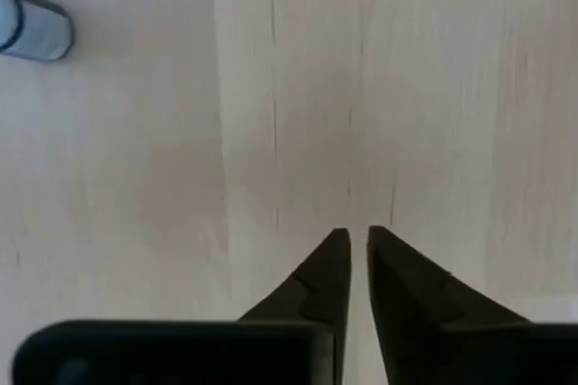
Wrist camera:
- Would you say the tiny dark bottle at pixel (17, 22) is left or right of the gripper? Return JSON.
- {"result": "left"}
